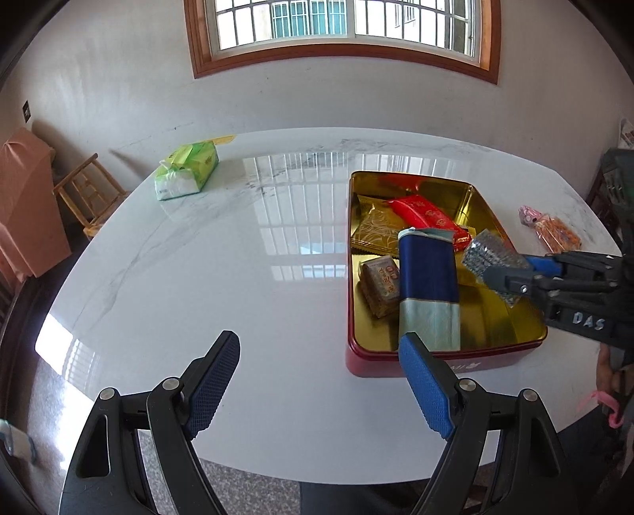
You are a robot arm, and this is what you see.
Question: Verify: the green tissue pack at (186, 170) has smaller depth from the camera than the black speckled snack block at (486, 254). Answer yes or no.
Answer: no

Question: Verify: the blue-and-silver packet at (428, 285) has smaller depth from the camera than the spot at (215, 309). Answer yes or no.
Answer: yes

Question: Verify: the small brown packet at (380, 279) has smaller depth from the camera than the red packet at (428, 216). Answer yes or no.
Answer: yes

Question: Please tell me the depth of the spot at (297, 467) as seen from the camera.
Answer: The depth is 13 cm.

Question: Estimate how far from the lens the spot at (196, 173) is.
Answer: About 37 cm.

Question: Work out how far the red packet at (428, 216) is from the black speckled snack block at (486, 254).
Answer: Roughly 11 cm in a straight line.

